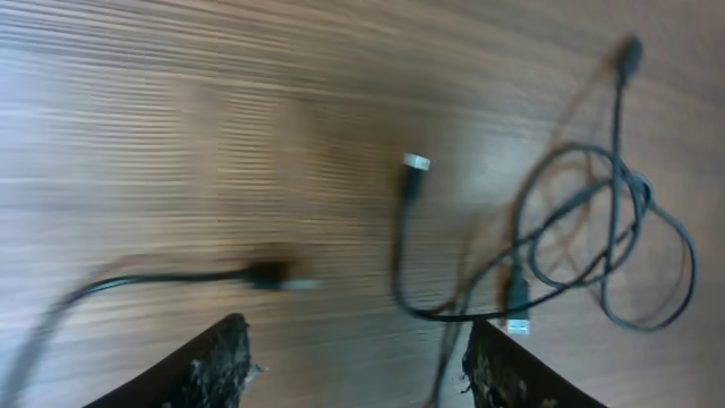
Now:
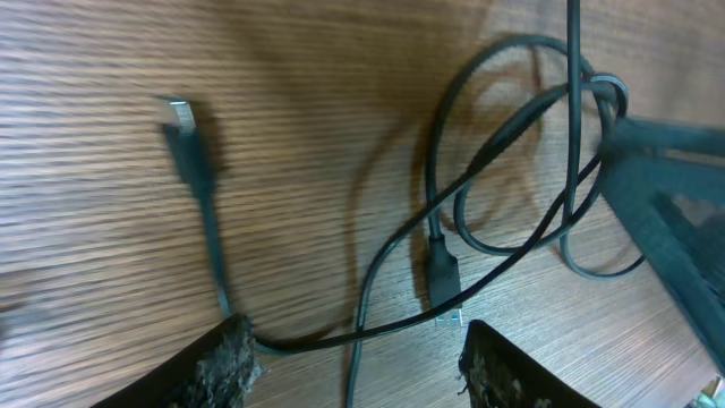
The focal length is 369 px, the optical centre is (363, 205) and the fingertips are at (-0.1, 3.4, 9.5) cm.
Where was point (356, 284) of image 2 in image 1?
[462, 290]
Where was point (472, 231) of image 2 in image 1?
[539, 266]
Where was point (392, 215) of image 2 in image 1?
[490, 249]
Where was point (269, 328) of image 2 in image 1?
[411, 306]
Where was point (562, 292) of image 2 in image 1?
[601, 334]
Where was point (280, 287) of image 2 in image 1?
[421, 281]
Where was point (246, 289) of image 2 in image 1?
[406, 279]
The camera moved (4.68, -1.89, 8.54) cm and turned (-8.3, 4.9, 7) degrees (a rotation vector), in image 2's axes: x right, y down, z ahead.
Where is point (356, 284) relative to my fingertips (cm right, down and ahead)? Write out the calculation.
In image 1: (462, 290)
Lens distortion: small
With the camera's turn undone = (462, 290) rotated by (8.3, -4.9, -7) degrees = (433, 224)
Parallax in x = 433 - 356 = 77 px
Pixels from centre = 433 - 363 = 70 px
Depth = (focal length * move right - pixels from centre * move ahead) / parallax = (369 * 4.68 - 70 * 8.54) / 77 = (1726.92 - 597.8) / 77 = 1129.12 / 77 = 14.7 cm
Right of the camera = (x - centre x) * depth / focal length = (356 - 363) * 14.7 / 369 = -0.3 cm
Down from the camera = (y - centre y) * depth / focal length = (284 - 205) * 14.7 / 369 = 3.1 cm
Offset = (right, down, depth) - fingertips = (-0.3, 3.1, 14.7) - (-0.1, 3.4, 9.5) = (-0.2, -0.3, 5.2) cm
Would closing now pinch that exact spot? no
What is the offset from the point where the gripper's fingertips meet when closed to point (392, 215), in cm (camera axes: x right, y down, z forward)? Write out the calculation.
In image 1: (490, 249)
Lens distortion: small
With the camera's turn undone = (490, 249) rotated by (8.3, -4.9, -7) degrees = (456, 182)
Parallax in x = 456 - 392 = 64 px
Pixels from centre = 456 - 363 = 93 px
Depth = (focal length * move right - pixels from centre * move ahead) / parallax = (369 * 4.68 - 93 * 8.54) / 64 = (1726.92 - 794.22) / 64 = 932.7 / 64 = 14.6 cm
Right of the camera = (x - centre x) * depth / focal length = (392 - 363) * 14.6 / 369 = 1.1 cm
Down from the camera = (y - centre y) * depth / focal length = (215 - 205) * 14.6 / 369 = 0.4 cm
Offset = (right, down, depth) - fingertips = (1.1, 0.4, 14.6) - (-0.1, 3.4, 9.5) = (1.2, -3.0, 5.1) cm
Would closing now pinch that exact spot? no
